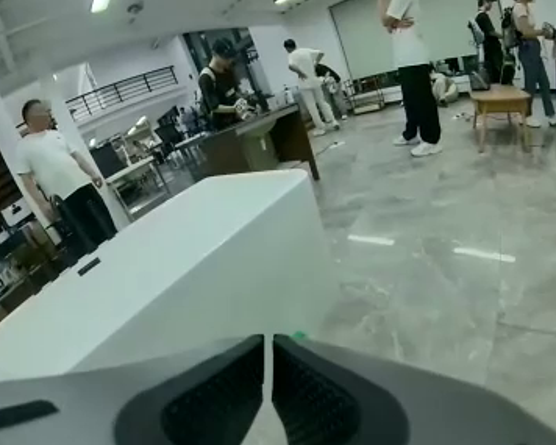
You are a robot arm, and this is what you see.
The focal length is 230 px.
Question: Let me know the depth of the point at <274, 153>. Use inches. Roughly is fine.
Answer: 94 inches

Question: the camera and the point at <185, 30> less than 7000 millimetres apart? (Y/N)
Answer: Y

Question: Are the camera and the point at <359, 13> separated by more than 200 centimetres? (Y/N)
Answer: Y

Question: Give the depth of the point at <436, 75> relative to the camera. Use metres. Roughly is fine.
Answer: 3.56 metres

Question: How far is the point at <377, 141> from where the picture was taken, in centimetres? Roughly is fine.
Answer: 283 centimetres

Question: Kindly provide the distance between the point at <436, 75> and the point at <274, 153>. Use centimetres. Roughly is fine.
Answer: 384 centimetres

